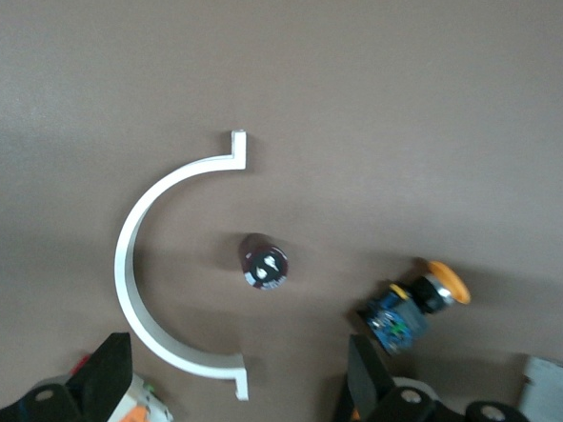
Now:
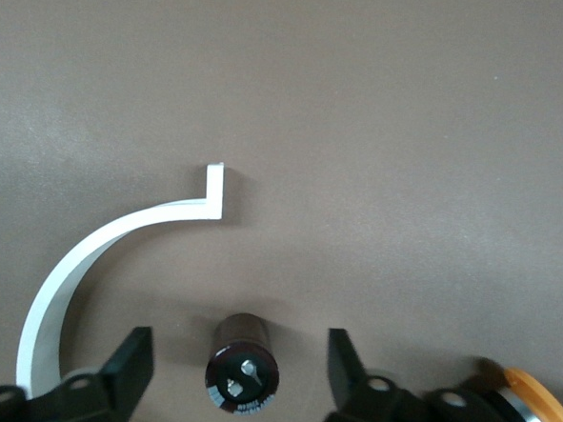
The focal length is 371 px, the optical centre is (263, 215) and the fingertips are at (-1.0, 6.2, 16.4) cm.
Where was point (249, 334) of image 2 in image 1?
[267, 242]
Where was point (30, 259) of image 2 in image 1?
[109, 202]
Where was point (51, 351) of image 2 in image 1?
[131, 264]
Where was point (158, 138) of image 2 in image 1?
[193, 112]
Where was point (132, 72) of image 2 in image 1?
[172, 63]
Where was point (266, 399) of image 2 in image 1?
[280, 279]
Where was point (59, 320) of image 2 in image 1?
[133, 244]
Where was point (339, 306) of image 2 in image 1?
[322, 226]
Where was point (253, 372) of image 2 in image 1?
[272, 263]
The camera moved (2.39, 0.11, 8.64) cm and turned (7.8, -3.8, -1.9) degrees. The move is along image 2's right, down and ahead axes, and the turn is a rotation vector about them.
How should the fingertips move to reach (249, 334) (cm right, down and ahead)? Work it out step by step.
Same point in image 1: (267, 242)
Lens distortion: small
With the camera's turn undone = (267, 242) rotated by (-7.8, 3.8, 1.9) degrees = (290, 294)
Disparity in x = 290 - 249 = 41 px
Pixels from centre = 290 - 263 = 27 px
Depth = (focal length * move right - pixels from centre * move ahead) / disparity = (371 * 2.39 - 27 * 8.64) / 41 = (886.69 - 233.28) / 41 = 653.41 / 41 = 15.9 cm
Right of the camera = (x - centre x) * depth / focal length = (249 - 263) * 15.9 / 371 = -0.6 cm
Down from the camera = (y - centre y) * depth / focal length = (334 - 215) * 15.9 / 371 = 5.1 cm
From the fingertips = (right, down, depth) - fingertips = (-0.6, 5.1, 15.9) - (-1.0, 6.2, 16.4) = (0.4, -1.1, -0.5) cm
Would closing now pinch that exact spot? maybe
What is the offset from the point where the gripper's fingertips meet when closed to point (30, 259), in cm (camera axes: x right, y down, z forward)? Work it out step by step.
Same point in image 1: (109, 202)
Lens distortion: small
With the camera's turn undone = (109, 202) rotated by (-7.8, 3.8, 1.9) degrees = (136, 248)
Disparity in x = 136 - 30 = 106 px
Pixels from centre = 136 - 263 = -127 px
Depth = (focal length * move right - pixels from centre * move ahead) / disparity = (371 * 2.39 - (-127) * 8.64) / 106 = (886.69 - (-1097.28)) / 106 = 1983.97 / 106 = 18.7 cm
Right of the camera = (x - centre x) * depth / focal length = (30 - 263) * 18.7 / 371 = -11.7 cm
Down from the camera = (y - centre y) * depth / focal length = (259 - 215) * 18.7 / 371 = 2.2 cm
From the fingertips = (right, down, depth) - fingertips = (-11.7, 2.2, 18.7) - (-1.0, 6.2, 16.4) = (-10.7, -4.0, 2.3) cm
Would closing now pinch that exact spot? no
